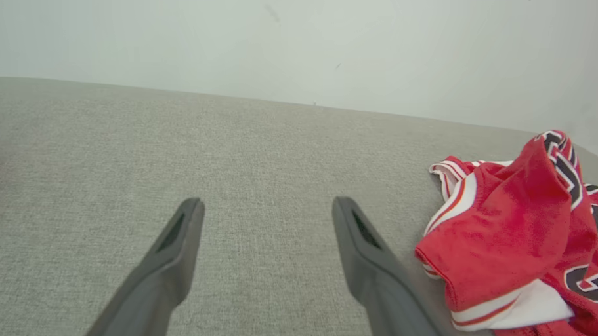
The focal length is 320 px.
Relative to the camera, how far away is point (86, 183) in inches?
8.72

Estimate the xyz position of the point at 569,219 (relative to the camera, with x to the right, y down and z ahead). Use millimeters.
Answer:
(162, 31, 210)

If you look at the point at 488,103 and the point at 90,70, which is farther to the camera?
the point at 488,103

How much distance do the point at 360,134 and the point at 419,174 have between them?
8.4cm

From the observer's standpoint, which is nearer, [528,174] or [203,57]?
[528,174]

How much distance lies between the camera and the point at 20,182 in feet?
0.680

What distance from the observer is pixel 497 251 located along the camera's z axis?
20.8cm

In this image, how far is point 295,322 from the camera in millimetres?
180

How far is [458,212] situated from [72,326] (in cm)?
24.2

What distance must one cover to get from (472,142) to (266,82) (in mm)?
418

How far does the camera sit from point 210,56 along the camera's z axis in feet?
2.090

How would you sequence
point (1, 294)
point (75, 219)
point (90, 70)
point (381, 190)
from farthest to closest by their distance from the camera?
point (90, 70), point (381, 190), point (75, 219), point (1, 294)

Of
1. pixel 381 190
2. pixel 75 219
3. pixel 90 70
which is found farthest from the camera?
pixel 90 70

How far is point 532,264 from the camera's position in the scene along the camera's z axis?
19.9 cm

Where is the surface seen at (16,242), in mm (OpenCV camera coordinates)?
(-168, 45, 173)

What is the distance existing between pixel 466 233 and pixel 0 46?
794mm

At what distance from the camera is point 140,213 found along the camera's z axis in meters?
0.211

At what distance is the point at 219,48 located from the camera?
0.634m

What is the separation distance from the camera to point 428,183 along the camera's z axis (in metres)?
0.316

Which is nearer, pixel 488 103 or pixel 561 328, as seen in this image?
pixel 561 328

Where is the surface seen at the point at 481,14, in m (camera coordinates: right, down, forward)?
(0.388, -0.330, 0.719)

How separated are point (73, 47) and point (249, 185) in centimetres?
56.1

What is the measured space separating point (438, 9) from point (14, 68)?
34.28 inches
